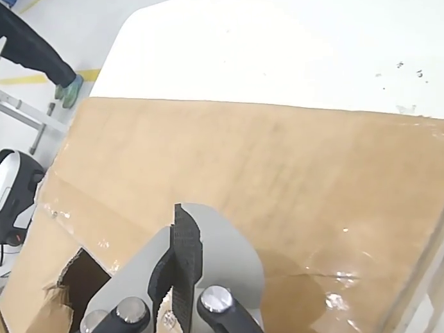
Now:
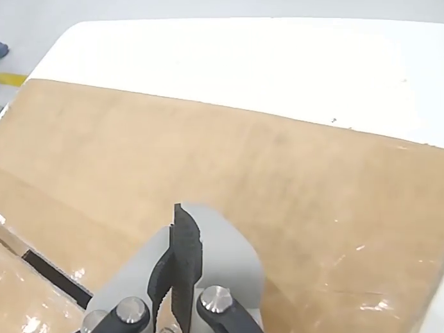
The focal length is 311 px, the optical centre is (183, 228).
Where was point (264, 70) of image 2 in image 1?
[313, 22]
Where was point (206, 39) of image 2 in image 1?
[251, 1]
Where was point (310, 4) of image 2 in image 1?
out of view
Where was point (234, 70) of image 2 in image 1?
[281, 30]
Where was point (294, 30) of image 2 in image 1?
out of view
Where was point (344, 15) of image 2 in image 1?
out of view
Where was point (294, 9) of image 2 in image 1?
out of view
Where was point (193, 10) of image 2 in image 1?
out of view
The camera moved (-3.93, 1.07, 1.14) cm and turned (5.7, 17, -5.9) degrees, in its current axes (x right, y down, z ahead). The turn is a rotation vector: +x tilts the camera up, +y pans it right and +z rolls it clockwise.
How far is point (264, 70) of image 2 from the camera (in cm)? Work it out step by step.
In image 1: (313, 22)
Lens distortion: too large to triangulate
Estimated depth ≈ 37.0 cm
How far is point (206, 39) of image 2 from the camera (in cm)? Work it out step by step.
In image 1: (251, 1)
Lens distortion: too large to triangulate
Estimated depth ≈ 44.0 cm
